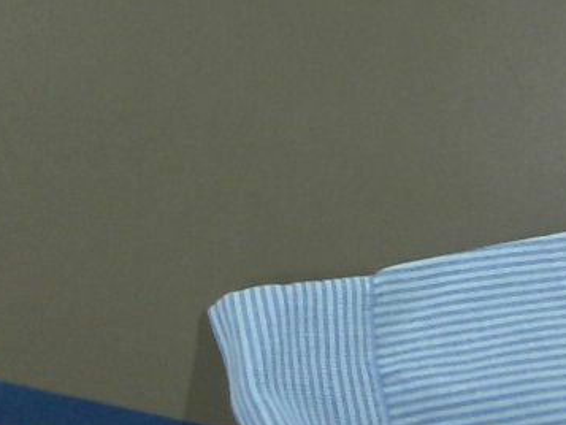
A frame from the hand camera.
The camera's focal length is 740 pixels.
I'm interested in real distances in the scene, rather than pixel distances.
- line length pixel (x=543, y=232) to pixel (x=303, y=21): 9.0 cm
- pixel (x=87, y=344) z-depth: 18.0 cm
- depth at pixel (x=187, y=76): 20.2 cm
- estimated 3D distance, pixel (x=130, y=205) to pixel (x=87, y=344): 3.6 cm
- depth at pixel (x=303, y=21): 21.1 cm
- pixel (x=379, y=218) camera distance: 19.6 cm
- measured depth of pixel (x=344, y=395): 17.6 cm
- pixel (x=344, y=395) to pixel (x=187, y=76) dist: 9.4 cm
